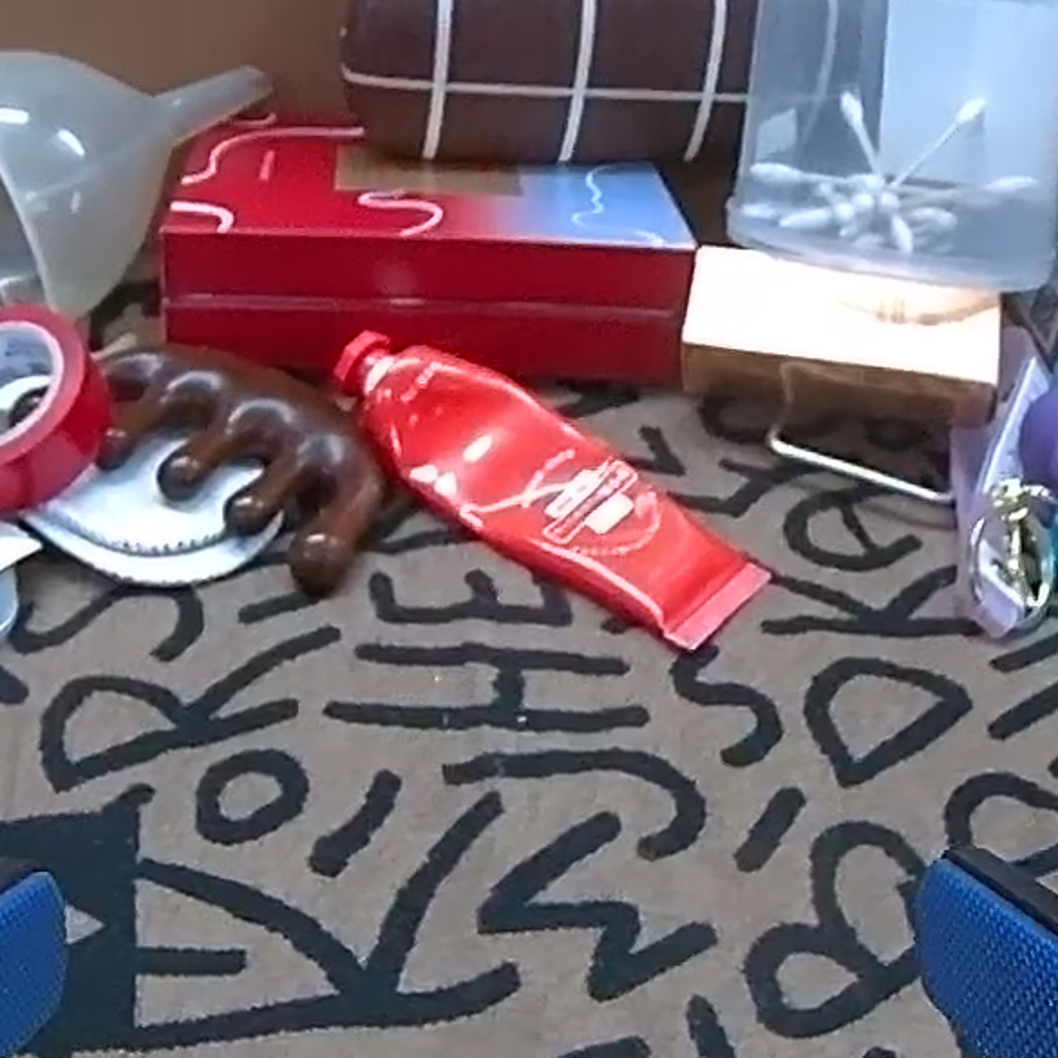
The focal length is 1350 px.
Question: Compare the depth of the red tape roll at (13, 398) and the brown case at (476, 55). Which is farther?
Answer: I'd go with the brown case.

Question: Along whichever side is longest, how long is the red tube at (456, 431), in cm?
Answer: Around 11.5 cm long.

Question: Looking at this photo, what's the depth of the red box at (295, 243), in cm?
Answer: It's about 33.9 cm away.

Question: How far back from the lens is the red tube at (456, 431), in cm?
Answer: Approximately 32.6 cm.

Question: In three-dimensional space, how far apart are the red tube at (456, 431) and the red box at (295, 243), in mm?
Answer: About 67 mm apart.

